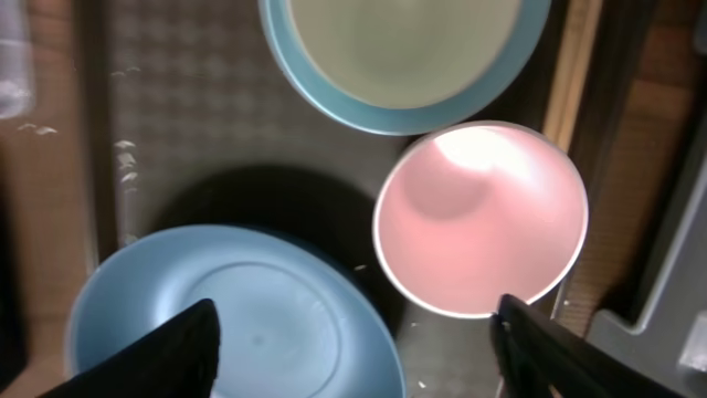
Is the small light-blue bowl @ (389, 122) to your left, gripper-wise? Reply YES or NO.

NO.

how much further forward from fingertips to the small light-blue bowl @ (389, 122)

About 10.1 centimetres.

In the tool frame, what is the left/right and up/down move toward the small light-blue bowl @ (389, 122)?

Right by 1.8 centimetres, up by 3.2 centimetres.

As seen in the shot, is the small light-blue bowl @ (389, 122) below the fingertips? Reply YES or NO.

NO.

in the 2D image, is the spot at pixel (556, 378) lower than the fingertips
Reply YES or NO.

YES.

